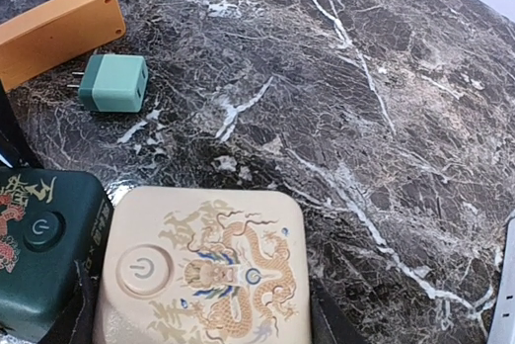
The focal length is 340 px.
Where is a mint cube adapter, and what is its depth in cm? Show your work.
Pixel: (114, 80)
Edge pixels: (81, 83), (146, 83)
Span in pixels = 146 − 81 = 65 px
True span ≈ 4.9 cm
Depth = focal length × true span ÷ span in pixels = 340 × 4.9 ÷ 65 = 25.6 cm
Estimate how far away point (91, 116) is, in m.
0.254
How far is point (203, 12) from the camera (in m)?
0.307
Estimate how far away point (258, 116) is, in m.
0.248
